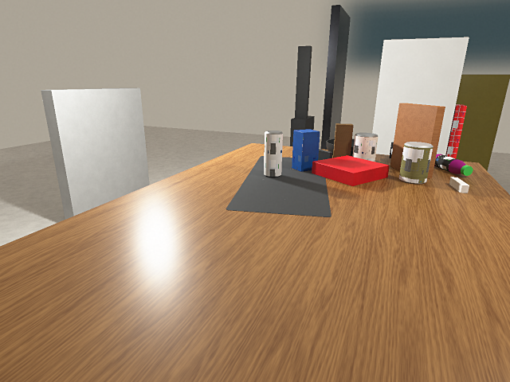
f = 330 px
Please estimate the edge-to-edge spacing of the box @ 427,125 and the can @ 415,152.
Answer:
14 mm
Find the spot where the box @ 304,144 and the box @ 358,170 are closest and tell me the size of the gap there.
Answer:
24 mm
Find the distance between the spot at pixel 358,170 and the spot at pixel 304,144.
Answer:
192 mm
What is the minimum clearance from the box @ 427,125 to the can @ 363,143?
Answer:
53 mm
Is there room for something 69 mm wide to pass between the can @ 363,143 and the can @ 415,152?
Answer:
yes
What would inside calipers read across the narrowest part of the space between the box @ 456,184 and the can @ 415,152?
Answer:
59 mm
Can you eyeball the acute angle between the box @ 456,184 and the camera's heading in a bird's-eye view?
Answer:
9 degrees
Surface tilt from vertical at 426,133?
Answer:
0 degrees
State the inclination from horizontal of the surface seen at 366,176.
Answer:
90 degrees
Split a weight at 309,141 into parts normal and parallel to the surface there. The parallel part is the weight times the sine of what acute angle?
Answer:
90 degrees
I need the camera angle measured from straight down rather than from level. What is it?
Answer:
71 degrees
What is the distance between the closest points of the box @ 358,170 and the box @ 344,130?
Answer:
26 mm
